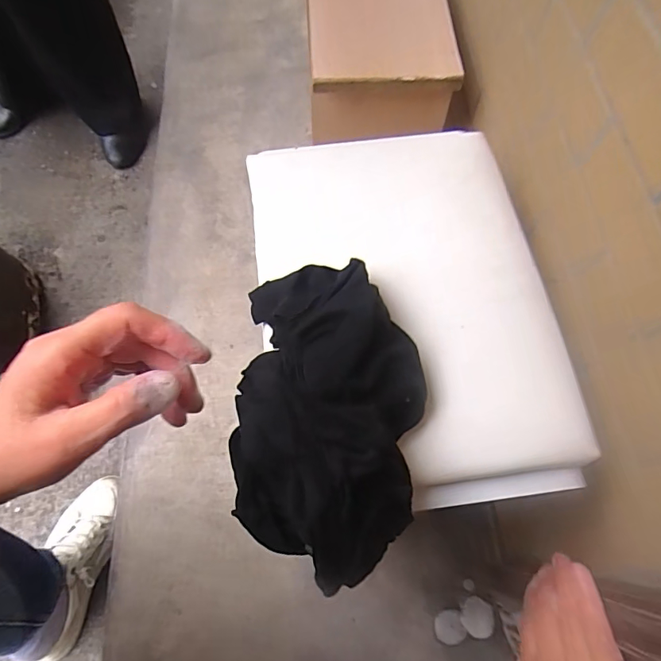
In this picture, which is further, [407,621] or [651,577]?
[407,621]

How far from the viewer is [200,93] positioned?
3.322ft

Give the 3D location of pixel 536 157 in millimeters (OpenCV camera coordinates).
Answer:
(193, -162, 423)

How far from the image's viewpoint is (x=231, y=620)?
580 mm

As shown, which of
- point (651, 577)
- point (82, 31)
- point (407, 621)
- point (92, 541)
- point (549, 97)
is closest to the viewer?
point (651, 577)

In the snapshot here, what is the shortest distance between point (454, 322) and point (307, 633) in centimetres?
47.3

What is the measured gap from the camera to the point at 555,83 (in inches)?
15.33

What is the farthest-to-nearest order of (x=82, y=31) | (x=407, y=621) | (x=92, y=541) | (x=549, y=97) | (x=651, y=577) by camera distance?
(x=82, y=31)
(x=92, y=541)
(x=407, y=621)
(x=549, y=97)
(x=651, y=577)

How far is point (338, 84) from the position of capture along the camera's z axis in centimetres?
48.9

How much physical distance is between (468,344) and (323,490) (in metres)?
0.159

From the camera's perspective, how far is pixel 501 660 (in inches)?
21.73

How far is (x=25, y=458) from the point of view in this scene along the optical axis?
0.214 metres

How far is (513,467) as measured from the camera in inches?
11.82

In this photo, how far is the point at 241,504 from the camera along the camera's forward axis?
0.272 meters

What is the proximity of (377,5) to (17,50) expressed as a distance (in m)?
0.834

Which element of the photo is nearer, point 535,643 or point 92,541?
point 535,643

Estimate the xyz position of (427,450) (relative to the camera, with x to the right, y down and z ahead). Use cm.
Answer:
(6.4, 8.0, 29.9)

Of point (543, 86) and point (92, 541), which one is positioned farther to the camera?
point (92, 541)

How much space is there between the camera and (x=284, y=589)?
592 millimetres

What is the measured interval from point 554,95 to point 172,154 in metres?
0.741

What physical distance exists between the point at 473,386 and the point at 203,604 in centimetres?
49.2

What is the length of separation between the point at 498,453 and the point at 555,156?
263 millimetres

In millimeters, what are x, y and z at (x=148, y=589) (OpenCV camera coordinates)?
(-239, 340, 593)
